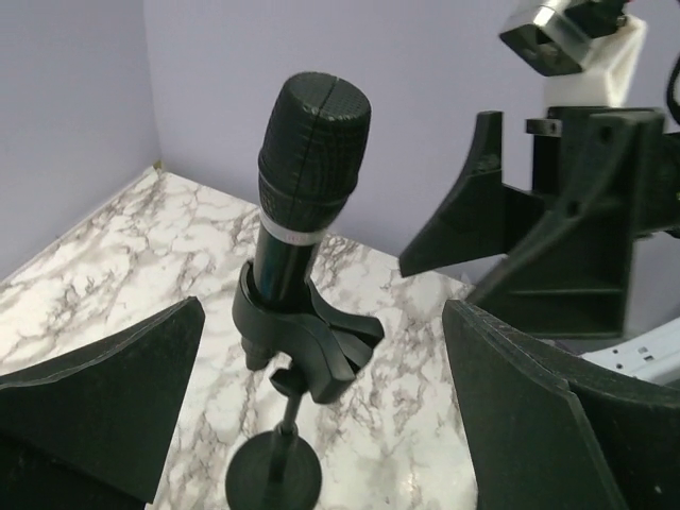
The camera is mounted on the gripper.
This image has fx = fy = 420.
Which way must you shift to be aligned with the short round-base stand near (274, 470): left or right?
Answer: left
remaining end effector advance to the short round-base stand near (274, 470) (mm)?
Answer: approximately 30 mm
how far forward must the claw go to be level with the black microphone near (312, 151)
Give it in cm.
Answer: approximately 5.5 cm
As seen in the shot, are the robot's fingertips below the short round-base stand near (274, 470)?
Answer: no
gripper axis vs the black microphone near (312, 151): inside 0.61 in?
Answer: no
